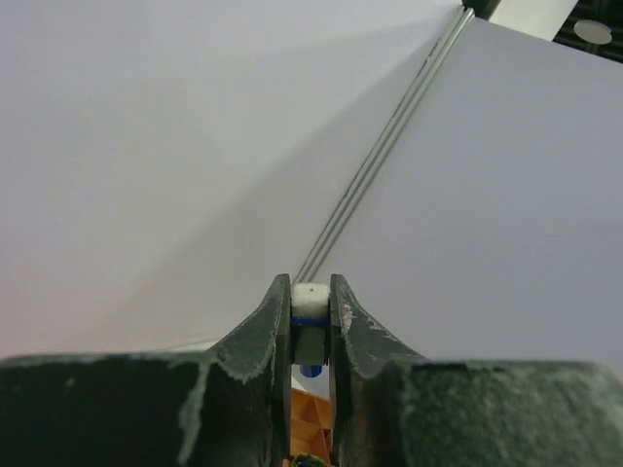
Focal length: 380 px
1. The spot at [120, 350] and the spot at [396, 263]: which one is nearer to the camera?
the spot at [120, 350]
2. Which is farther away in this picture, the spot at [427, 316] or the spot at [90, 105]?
the spot at [427, 316]
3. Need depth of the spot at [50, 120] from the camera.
41.2 centimeters
